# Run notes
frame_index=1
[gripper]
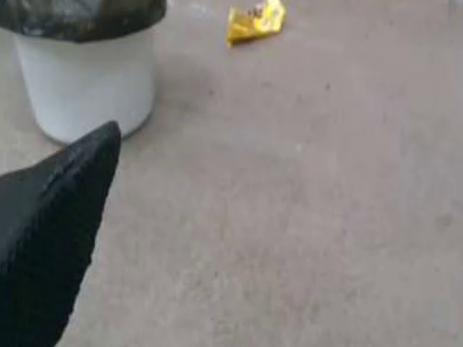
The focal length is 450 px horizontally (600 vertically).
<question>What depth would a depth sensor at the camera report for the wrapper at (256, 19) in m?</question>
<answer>It's roughly 1.092 m from the lens.</answer>
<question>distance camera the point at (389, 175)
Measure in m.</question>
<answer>0.699 m, roughly.</answer>
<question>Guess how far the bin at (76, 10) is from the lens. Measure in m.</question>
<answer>About 0.623 m from the camera.</answer>
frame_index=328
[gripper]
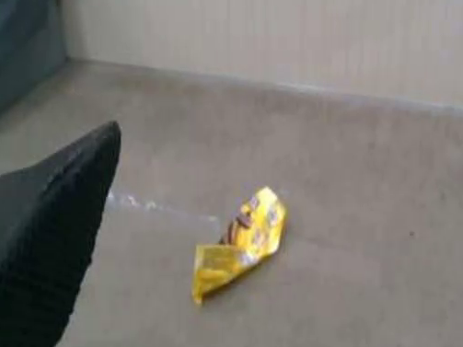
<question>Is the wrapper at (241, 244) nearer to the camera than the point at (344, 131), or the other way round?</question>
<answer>The wrapper at (241, 244).</answer>
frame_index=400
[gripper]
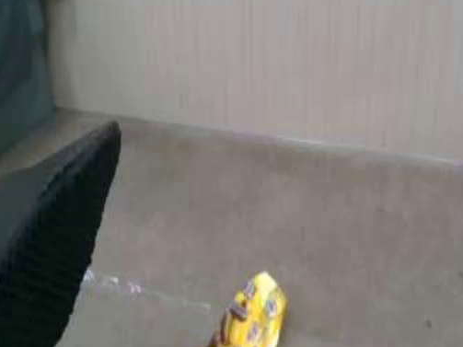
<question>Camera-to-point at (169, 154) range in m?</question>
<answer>Looks like 1.050 m.</answer>
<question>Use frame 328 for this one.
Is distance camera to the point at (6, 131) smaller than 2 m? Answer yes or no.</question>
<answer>yes</answer>
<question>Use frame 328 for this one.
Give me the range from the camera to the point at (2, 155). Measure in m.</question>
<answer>Around 0.976 m.</answer>
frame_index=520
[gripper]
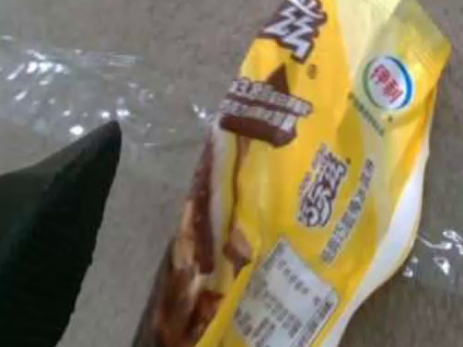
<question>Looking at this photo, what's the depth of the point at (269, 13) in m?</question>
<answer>Estimated at 0.202 m.</answer>
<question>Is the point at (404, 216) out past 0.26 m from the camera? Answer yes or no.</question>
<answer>no</answer>
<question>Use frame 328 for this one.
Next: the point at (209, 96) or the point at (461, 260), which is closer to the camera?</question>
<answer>Going with the point at (461, 260).</answer>
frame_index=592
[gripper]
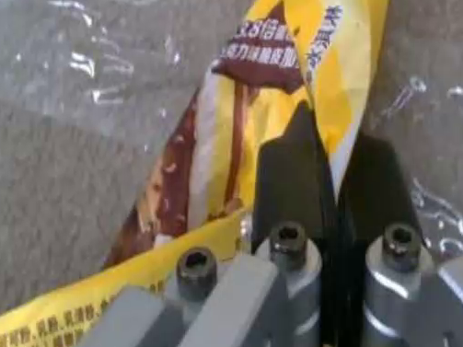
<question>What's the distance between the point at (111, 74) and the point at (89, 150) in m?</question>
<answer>Approximately 0.020 m.</answer>
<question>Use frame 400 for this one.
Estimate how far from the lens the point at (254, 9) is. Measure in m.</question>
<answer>It's roughly 0.968 m from the lens.</answer>
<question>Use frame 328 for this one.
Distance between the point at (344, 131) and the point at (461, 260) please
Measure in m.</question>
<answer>Roughly 0.357 m.</answer>
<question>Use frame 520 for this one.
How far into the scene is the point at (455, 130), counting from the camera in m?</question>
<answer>Close to 0.165 m.</answer>
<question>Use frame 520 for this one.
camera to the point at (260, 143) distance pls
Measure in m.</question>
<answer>The depth is 0.153 m.</answer>
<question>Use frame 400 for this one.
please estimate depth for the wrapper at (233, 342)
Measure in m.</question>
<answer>Estimated at 0.619 m.</answer>
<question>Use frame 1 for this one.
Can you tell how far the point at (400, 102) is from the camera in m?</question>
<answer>0.857 m from the camera.</answer>
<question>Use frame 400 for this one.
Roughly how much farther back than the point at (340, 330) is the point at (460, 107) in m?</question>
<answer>That's about 0.237 m.</answer>
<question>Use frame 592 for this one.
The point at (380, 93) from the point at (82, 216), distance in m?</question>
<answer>Best guess: 0.097 m.</answer>
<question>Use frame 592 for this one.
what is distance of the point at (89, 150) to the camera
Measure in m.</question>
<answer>It's about 0.153 m away.</answer>
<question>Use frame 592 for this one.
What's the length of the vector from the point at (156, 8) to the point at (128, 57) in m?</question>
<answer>Roughly 0.016 m.</answer>
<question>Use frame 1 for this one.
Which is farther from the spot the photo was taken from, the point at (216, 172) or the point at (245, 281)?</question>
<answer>Probably the point at (216, 172).</answer>
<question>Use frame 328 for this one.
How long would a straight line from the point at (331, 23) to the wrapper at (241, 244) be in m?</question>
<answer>Roughly 0.526 m.</answer>
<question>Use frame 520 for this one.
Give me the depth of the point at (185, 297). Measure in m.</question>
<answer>It's about 0.144 m away.</answer>
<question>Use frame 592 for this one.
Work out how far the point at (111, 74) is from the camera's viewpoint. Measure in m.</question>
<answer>The point at (111, 74) sits about 0.155 m away.</answer>
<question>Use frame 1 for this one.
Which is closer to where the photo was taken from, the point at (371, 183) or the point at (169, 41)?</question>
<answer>The point at (371, 183) is the nearer one.</answer>
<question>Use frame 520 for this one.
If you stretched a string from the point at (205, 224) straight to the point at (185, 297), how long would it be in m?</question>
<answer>roughly 0.018 m</answer>
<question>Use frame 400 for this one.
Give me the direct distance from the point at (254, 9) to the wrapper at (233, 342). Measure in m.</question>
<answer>My estimate is 0.561 m.</answer>
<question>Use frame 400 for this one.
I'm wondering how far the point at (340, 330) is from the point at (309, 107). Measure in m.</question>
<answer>0.460 m</answer>
